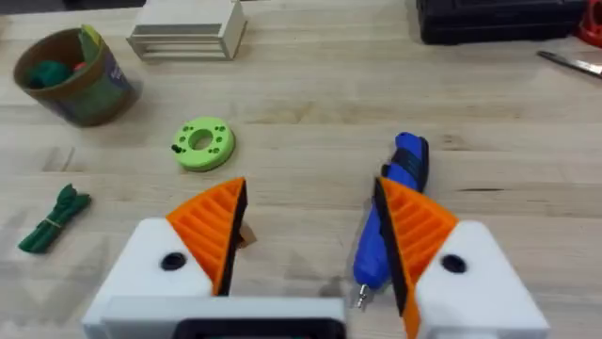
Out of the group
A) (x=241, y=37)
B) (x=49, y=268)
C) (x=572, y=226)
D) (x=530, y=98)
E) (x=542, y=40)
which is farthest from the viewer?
(x=241, y=37)

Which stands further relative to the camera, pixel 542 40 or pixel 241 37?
pixel 241 37

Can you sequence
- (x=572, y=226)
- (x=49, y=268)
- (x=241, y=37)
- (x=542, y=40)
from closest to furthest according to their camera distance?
(x=572, y=226) < (x=49, y=268) < (x=542, y=40) < (x=241, y=37)

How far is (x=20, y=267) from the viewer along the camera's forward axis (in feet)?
1.50

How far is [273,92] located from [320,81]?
7.9 cm

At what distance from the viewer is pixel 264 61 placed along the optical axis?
601 mm

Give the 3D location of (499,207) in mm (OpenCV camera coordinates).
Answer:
(238, 53, 419)

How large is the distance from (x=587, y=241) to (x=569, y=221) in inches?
1.02

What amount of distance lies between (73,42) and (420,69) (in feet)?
1.87

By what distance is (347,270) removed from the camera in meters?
0.40

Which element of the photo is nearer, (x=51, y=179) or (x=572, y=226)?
(x=572, y=226)

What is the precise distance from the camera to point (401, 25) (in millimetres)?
602

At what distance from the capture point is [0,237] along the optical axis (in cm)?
48.6

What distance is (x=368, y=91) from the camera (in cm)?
53.6

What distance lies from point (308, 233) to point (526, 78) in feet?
1.30

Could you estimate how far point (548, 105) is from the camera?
1.579 ft

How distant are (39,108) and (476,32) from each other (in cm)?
75.4

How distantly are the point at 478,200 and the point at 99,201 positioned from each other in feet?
1.70

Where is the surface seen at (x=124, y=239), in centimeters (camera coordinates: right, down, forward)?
(-24.2, 10.1, 46.0)

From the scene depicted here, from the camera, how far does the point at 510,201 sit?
421mm

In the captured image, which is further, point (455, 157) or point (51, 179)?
point (51, 179)

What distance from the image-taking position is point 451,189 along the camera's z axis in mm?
438

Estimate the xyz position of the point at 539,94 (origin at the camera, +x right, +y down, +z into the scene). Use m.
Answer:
(0.336, -0.100, 0.493)
